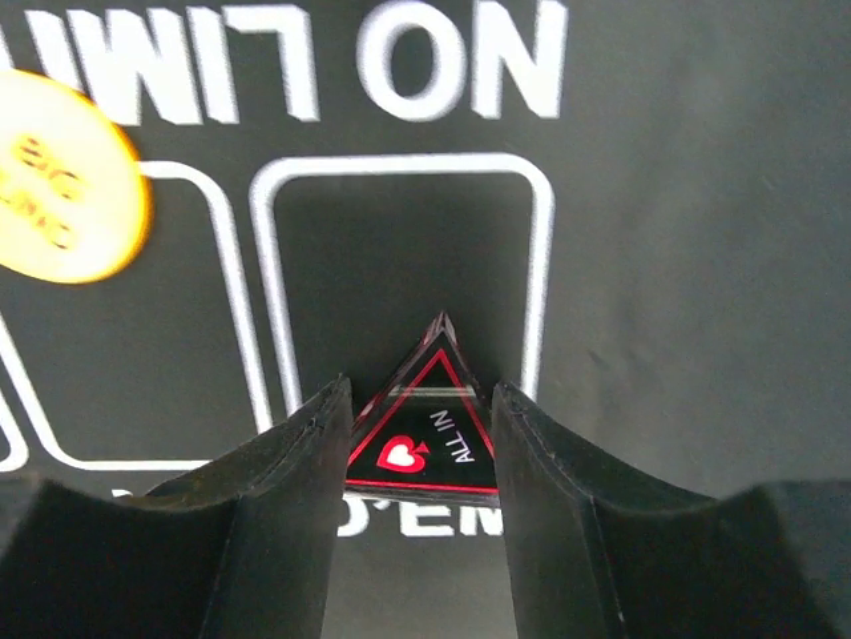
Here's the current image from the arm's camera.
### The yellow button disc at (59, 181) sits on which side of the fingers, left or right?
left

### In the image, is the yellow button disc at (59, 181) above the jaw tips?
yes

